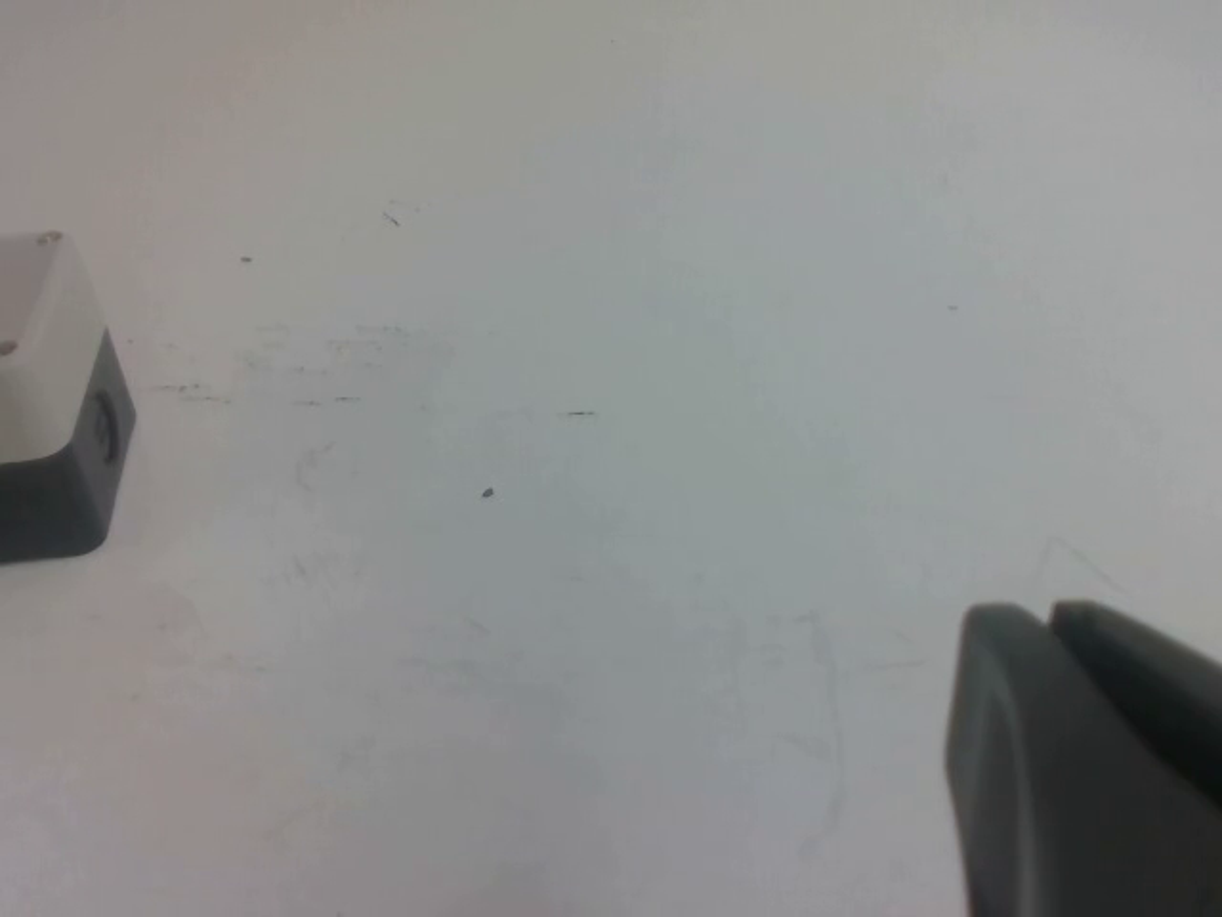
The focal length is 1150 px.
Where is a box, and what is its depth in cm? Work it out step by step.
Pixel: (48, 400)
Edges: (67, 237), (67, 556)
Span in the image = 556 − 237 = 319 px
Real span ≈ 9.0 cm
Depth = focal length × real span ÷ span in the image = 1150 × 9.0 ÷ 319 = 32.4 cm
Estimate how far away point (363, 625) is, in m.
0.301
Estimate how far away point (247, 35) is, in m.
0.631
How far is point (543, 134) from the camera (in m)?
0.527
